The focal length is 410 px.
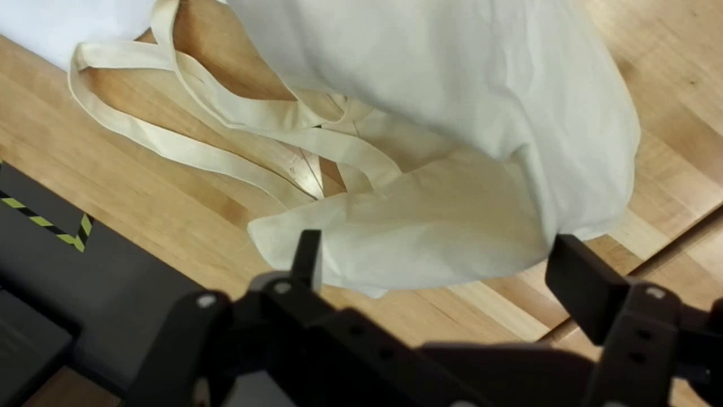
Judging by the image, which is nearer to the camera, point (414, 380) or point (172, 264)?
point (414, 380)

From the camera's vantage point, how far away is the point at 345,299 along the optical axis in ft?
1.393

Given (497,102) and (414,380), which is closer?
(414,380)

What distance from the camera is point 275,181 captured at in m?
0.380

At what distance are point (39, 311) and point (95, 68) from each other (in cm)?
235.0

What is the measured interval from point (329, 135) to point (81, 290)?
85.46 inches

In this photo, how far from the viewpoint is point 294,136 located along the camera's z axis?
0.347m

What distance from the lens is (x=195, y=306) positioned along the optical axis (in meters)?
0.101

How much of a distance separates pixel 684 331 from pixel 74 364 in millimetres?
2792

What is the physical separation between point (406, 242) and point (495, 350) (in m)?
0.112

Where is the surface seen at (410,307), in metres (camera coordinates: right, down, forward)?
(0.048, 0.104, 0.416)

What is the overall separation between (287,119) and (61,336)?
235.1 centimetres

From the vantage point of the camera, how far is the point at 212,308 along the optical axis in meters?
0.101

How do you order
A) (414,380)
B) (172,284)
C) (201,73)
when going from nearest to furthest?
1. (414,380)
2. (201,73)
3. (172,284)

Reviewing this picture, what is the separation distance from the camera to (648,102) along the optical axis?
29.3cm

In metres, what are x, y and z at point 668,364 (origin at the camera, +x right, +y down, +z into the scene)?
(0.061, 0.032, 0.082)

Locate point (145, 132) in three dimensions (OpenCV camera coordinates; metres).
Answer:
(-0.197, -0.065, 0.378)

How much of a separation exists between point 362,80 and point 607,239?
0.284 metres

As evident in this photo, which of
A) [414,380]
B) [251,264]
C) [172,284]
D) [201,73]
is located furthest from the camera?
[172,284]

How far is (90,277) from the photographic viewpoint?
1.945 meters

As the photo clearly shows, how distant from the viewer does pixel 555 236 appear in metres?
0.156

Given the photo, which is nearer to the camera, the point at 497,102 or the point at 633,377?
the point at 633,377

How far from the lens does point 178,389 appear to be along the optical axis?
7.8 cm
